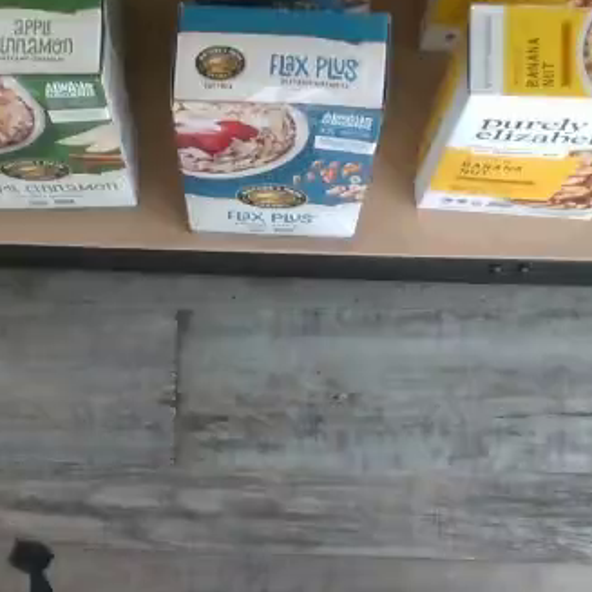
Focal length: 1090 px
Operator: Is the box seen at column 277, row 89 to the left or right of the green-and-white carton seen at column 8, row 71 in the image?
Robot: right
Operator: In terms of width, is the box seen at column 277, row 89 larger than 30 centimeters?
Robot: nope
